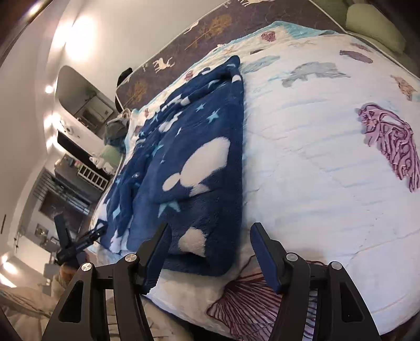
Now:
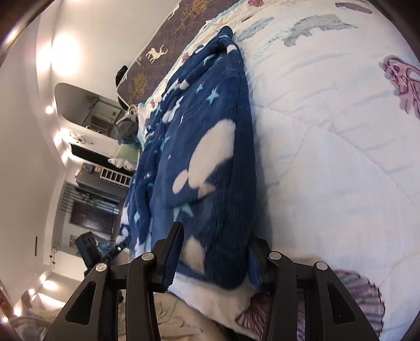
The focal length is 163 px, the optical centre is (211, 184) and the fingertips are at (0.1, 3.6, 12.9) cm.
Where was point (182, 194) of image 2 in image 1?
[172, 192]
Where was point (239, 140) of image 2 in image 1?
[231, 155]
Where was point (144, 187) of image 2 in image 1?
[131, 185]
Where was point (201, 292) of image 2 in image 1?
[173, 286]
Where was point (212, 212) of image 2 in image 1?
[204, 208]
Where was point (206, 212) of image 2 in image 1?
[197, 208]
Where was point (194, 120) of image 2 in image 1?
[191, 134]
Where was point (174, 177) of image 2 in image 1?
[165, 178]
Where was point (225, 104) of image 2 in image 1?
[223, 125]
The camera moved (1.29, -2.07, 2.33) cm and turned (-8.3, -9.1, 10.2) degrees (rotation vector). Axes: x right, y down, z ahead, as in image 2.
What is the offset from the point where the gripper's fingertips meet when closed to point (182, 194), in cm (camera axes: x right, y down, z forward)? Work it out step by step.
Same point in image 1: (172, 192)
Lens distortion: small
Corrected for the turn = (172, 192) rotated by (8.3, 9.1, -10.2) degrees = (198, 173)
Disparity in y = 173 - 194 = -21 px
Pixels from centre = 173 - 184 = -11 px
Depth = (focal length * move down - pixels from centre * move ahead) / disparity = (163 * (-2.07) - (-11) * 2.33) / (-21) = (-337.41 - (-25.63)) / (-21) = -311.78 / (-21) = 14.8 cm
Right of the camera = (x - centre x) * depth / focal length = (182 - 211) * 14.8 / 163 = -2.6 cm
Down from the camera = (y - centre y) * depth / focal length = (194 - 184) * 14.8 / 163 = 0.9 cm
From the fingertips = (right, down, depth) - fingertips = (-2.6, 0.9, 14.8) - (0.1, 3.6, 12.9) = (-2.7, -2.7, 1.9) cm
Between the fingers? no
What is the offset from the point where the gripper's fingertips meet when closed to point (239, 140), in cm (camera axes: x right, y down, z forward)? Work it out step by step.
Same point in image 1: (231, 155)
Lens distortion: small
Corrected for the turn = (231, 155) rotated by (8.3, 9.1, -10.2) degrees = (251, 123)
Disparity in y = 123 - 140 = -17 px
Pixels from centre = 123 - 184 = -61 px
Depth = (focal length * move down - pixels from centre * move ahead) / disparity = (163 * (-2.07) - (-61) * 2.33) / (-17) = (-337.41 - (-142.13)) / (-17) = -195.28 / (-17) = 11.5 cm
Right of the camera ~ 2.0 cm
Down from the camera ~ -3.3 cm
From the fingertips = (right, down, depth) - fingertips = (2.0, -3.3, 11.5) - (0.1, 3.6, 12.9) = (1.9, -6.9, -1.4) cm
Between the fingers? no
